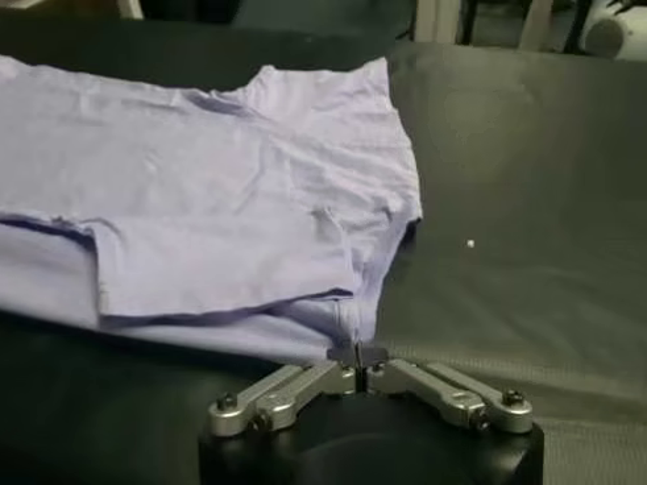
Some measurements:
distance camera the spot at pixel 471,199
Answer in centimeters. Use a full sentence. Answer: The spot at pixel 471,199 lies at roughly 36.1 cm from the camera.
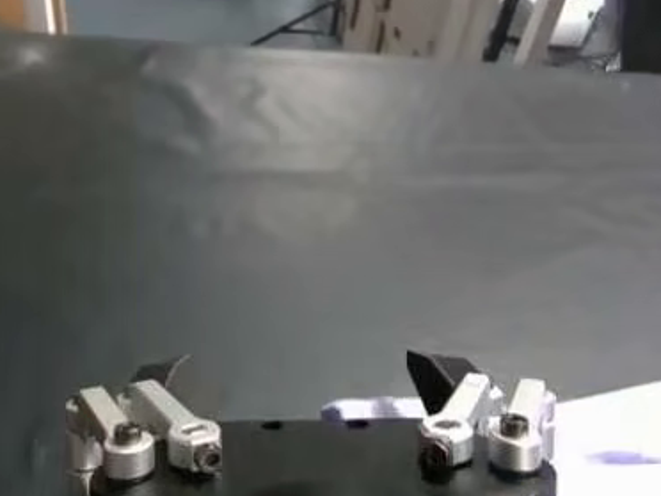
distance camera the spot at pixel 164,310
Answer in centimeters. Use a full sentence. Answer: The spot at pixel 164,310 lies at roughly 28.0 cm from the camera.
